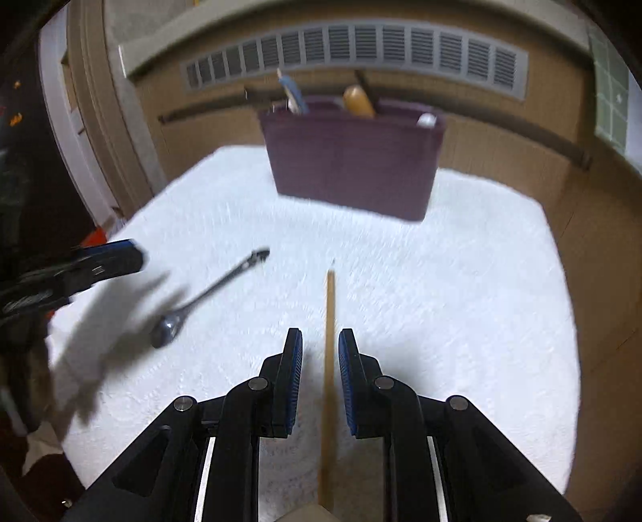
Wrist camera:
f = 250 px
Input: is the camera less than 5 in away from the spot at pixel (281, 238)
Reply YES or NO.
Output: NO
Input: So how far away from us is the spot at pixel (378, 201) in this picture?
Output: About 239 mm
